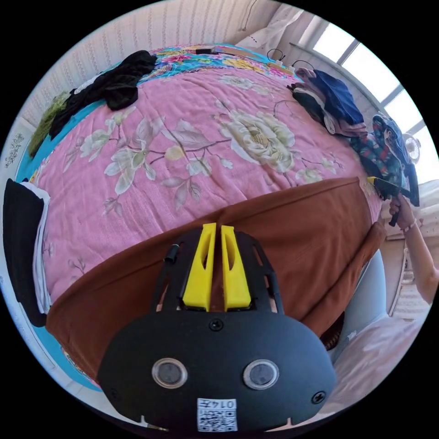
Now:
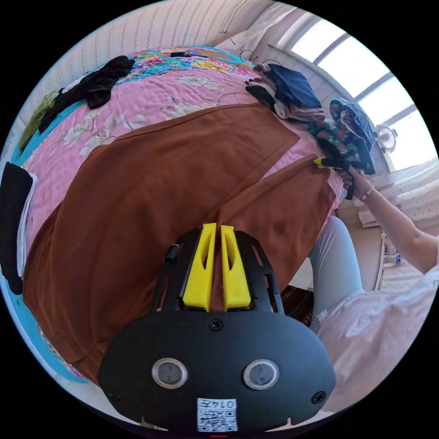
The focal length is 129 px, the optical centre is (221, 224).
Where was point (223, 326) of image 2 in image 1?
on the gripper
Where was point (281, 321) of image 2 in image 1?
on the gripper
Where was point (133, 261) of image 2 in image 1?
hidden
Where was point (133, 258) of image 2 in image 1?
hidden
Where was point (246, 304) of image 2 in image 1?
on the gripper
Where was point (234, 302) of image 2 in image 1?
on the gripper
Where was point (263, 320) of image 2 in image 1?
on the gripper
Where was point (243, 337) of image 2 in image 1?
on the gripper
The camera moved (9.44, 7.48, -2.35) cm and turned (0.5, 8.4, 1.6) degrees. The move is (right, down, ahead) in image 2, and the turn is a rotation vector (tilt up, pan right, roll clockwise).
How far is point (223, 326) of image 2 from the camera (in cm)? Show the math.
In image 1: it moves with the camera, so can't triangulate
Depth by eye ≈ 4.5 cm
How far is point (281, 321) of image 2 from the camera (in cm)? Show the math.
In image 1: it moves with the camera, so can't triangulate
Depth by eye ≈ 4.5 cm
